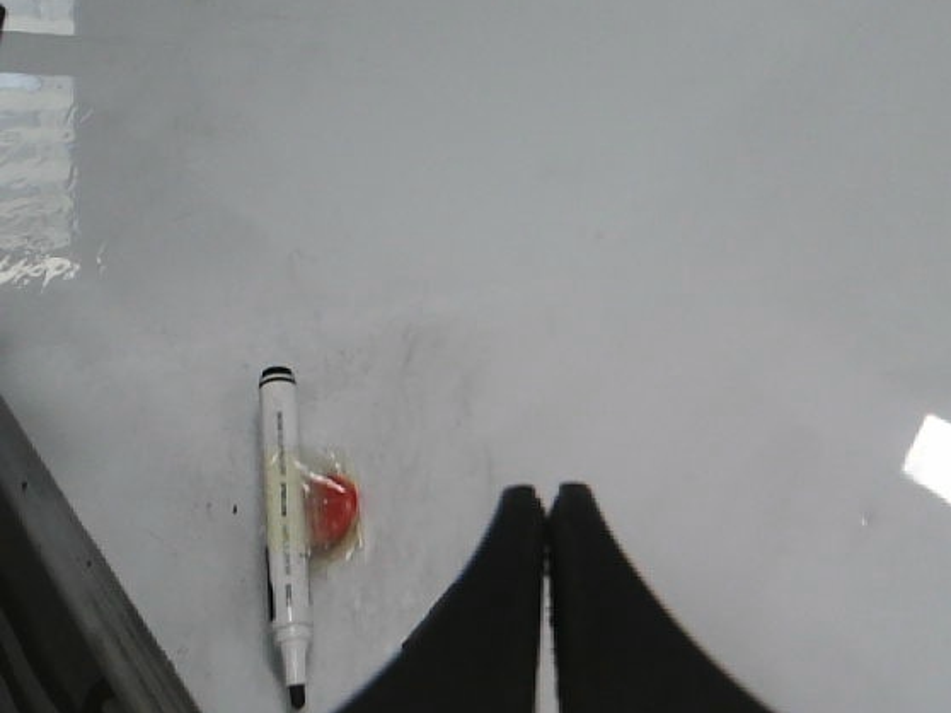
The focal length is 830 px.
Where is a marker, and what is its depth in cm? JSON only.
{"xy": [285, 517], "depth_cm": 32.4}
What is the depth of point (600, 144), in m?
0.401
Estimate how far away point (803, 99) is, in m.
0.380
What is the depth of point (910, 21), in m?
0.388
